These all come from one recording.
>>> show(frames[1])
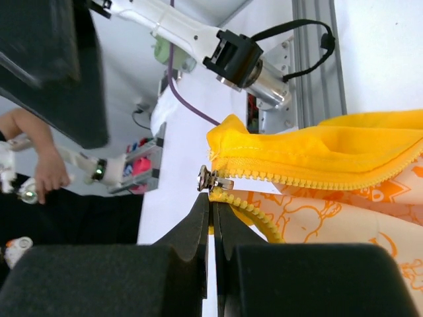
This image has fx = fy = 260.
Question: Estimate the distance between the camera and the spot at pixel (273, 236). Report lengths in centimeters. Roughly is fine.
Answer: 13 cm

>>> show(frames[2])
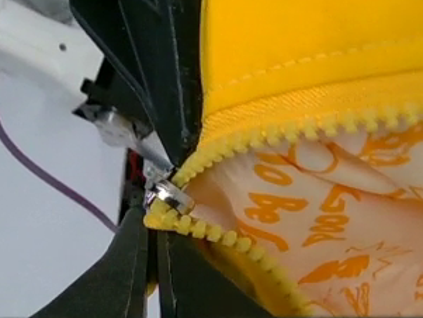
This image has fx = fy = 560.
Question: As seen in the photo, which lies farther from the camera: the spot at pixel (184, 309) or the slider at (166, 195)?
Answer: the slider at (166, 195)

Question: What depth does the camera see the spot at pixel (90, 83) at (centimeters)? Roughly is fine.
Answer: 48 cm

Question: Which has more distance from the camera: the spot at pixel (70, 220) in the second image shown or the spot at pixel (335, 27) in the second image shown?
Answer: the spot at pixel (70, 220) in the second image shown

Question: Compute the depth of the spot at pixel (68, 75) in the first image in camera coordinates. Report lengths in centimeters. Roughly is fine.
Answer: 8 cm

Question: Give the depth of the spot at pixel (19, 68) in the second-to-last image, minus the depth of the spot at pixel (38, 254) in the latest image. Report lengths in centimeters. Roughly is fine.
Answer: -59 cm

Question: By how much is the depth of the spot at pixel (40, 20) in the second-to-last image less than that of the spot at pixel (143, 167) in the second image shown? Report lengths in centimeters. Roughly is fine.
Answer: 56 cm

